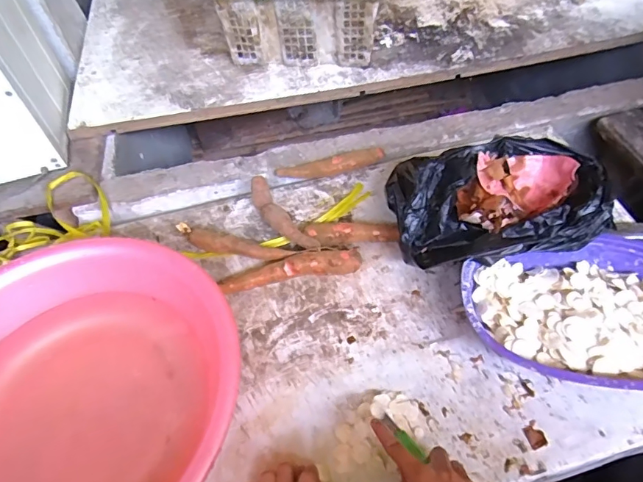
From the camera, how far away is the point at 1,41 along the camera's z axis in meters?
0.710

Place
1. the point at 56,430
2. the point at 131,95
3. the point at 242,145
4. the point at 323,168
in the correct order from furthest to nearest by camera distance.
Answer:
the point at 242,145
the point at 131,95
the point at 323,168
the point at 56,430

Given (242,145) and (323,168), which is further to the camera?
(242,145)

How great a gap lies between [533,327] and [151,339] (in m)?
0.508

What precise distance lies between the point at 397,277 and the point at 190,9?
0.931 metres

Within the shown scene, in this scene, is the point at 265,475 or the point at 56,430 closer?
the point at 265,475

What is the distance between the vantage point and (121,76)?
0.987 metres

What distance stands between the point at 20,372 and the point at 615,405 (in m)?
0.765

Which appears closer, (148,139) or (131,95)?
(131,95)

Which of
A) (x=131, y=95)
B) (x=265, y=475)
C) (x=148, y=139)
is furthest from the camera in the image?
(x=148, y=139)

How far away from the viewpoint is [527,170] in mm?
674

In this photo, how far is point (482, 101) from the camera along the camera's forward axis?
181.2 centimetres

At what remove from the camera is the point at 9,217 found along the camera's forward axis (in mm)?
805

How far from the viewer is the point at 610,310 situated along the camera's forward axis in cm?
57.0

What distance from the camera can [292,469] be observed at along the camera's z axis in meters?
0.486

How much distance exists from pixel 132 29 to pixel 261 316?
0.872 m

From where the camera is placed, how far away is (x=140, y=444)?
0.552m

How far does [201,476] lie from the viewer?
423 mm

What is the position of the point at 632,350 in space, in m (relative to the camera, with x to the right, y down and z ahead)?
(0.369, 0.130, 0.535)

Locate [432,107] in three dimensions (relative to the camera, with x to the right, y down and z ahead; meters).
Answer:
(0.455, -0.546, 1.842)

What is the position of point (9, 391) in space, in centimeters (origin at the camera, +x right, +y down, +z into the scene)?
(-40.8, 19.7, 58.9)

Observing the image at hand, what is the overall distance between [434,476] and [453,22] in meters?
1.010

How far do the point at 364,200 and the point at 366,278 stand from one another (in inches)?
6.31
